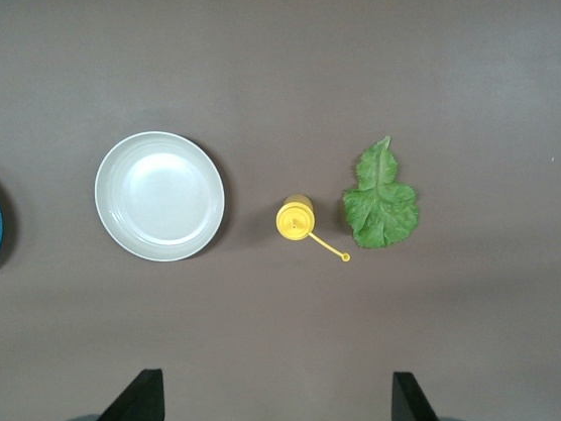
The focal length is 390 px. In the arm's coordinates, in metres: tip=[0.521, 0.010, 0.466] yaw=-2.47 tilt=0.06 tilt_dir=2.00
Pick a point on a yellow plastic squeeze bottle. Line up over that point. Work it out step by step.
Yellow plastic squeeze bottle: pixel (295, 219)
Going straight down, the gripper lands at: (301, 224)
Gap right in the picture ≈ -0.005 m
Gap up in the picture ≈ 0.027 m
Picture right, in the arm's axes = (cos(yaw), sin(yaw)) = (cos(-2.47), sin(-2.47)) = (-0.783, -0.622)
Picture up, in the arm's axes = (-sin(yaw), cos(yaw)) = (0.622, -0.783)
Move = gap right × picture right + gap up × picture up = -0.005 × (-0.783, -0.622) + 0.027 × (0.622, -0.783) = (0.021, -0.018) m
Goal = tip + move = (0.521, 0.010) + (0.021, -0.018) = (0.542, -0.008) m
Distance to move = √(0.021² + (-0.018)²) = 0.028 m
Lined up to begin with (within 0.02 m)? 0.028 ≥ 0.02, so no
